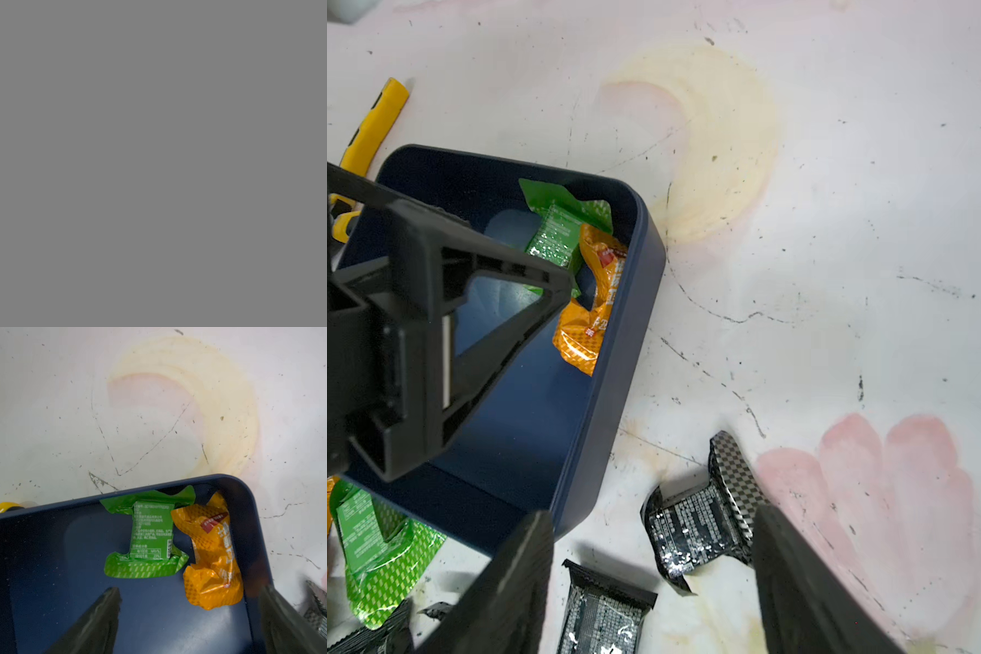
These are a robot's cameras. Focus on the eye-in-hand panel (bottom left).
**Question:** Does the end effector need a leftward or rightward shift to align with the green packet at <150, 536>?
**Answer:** left

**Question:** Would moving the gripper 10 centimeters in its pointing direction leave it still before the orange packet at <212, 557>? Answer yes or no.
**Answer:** no

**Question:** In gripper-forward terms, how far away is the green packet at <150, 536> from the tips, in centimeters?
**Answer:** 5.3 centimeters

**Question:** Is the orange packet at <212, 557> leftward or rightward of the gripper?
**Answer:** right

